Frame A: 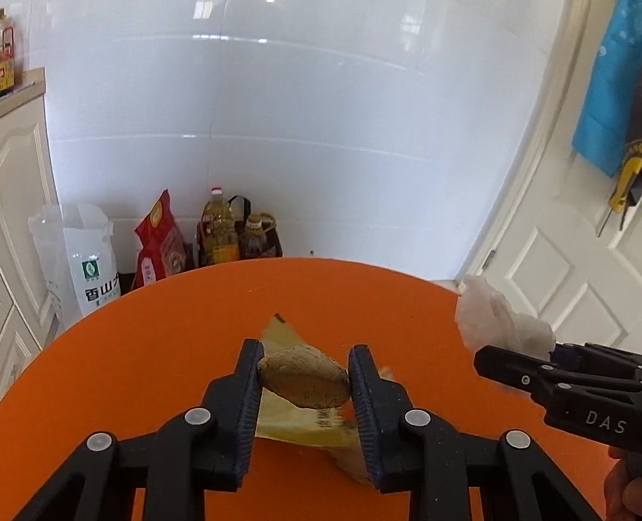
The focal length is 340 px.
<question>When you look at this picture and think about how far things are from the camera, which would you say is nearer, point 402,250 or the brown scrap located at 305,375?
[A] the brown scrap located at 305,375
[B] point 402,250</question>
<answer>A</answer>
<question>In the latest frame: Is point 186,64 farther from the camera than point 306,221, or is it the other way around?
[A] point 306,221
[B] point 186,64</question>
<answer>A</answer>
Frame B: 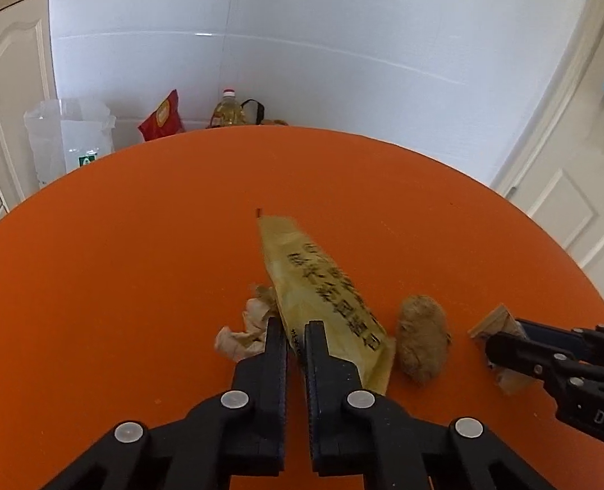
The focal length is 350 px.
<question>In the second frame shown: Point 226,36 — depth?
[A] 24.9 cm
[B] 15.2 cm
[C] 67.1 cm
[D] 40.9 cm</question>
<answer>C</answer>
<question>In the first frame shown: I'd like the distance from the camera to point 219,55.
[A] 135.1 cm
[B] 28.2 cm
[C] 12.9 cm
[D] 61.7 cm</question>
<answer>D</answer>
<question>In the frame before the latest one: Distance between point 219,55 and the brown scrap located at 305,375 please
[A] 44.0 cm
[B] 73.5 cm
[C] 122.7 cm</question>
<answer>B</answer>
